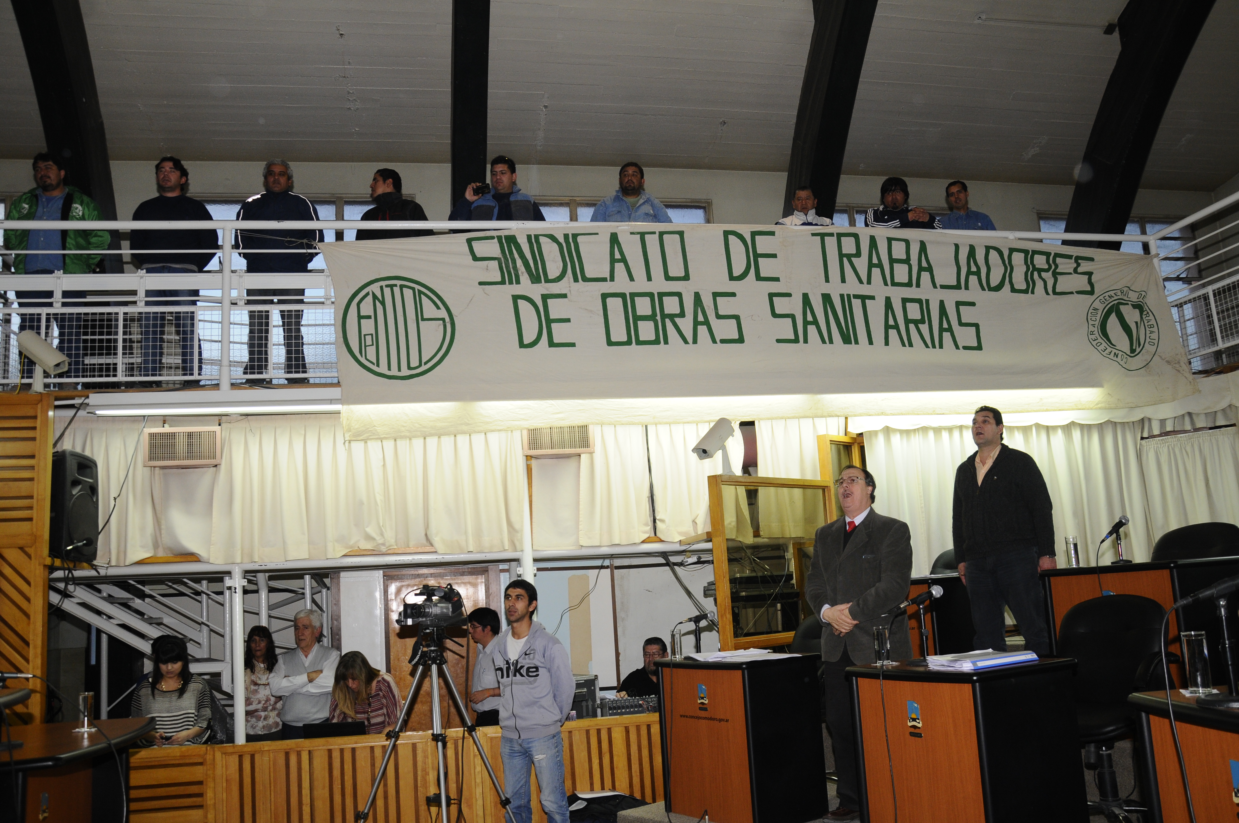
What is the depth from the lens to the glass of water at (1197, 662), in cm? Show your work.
Edge pixels: (1193, 630), (1201, 695)
Actual span parallel to the image plane ~ 16.8 cm
Span in pixels = sqrt((1201 - 1193)**2 + (695 - 630)**2) = 65 px
Focal length ~ 930 px
Depth = focal length * actual span / span in pixels = 930 * 16.8 / 65 = 240.4 cm
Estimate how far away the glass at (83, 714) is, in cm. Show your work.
Edge pixels: (89, 691), (84, 732)
Actual span parallel to the image plane ~ 17.0 cm
Span in pixels = sqrt((89 - 84)**2 + (732 - 691)**2) = 41 px
Depth = focal length * actual span / span in pixels = 930 * 17.0 / 41 = 385.6 cm
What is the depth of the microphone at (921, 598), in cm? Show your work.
Edge pixels: (892, 609), (942, 588)
Actual span parallel to the image plane ~ 20.8 cm
Span in pixels = sqrt((942 - 892)**2 + (609 - 588)**2) = 54 px
Depth = focal length * actual span / span in pixels = 930 * 20.8 / 54 = 358.2 cm
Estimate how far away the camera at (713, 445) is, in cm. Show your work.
Edge pixels: (723, 417), (723, 474)
Actual span parallel to the image plane ~ 34.5 cm
Span in pixels = 474 - 417 = 57 px
Depth = focal length * actual span / span in pixels = 930 * 34.5 / 57 = 562.9 cm
